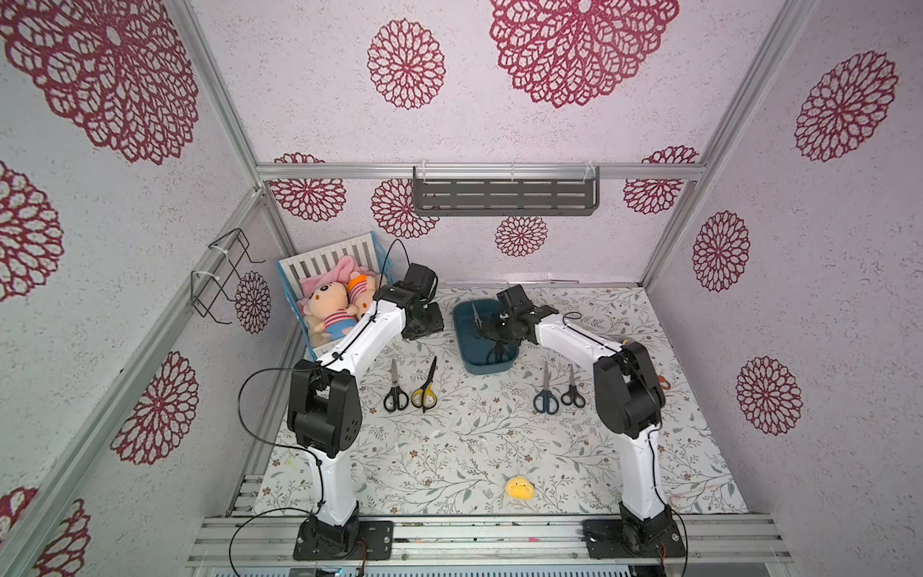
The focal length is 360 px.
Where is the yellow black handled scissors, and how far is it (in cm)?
(425, 397), 96.7 cm
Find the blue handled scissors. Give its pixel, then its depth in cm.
(544, 401), 96.2 cm
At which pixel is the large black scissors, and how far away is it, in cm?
(396, 398), 96.8 cm
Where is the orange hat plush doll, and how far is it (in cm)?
(361, 288), 104.2 cm
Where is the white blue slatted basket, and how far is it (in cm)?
(329, 288), 99.5 cm
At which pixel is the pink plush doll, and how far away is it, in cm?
(324, 297), 98.5 cm
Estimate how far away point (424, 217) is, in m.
1.095
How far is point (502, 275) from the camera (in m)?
1.282
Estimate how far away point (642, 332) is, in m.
1.117
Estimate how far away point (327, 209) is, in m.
1.063
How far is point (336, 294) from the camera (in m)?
0.994
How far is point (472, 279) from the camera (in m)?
1.272
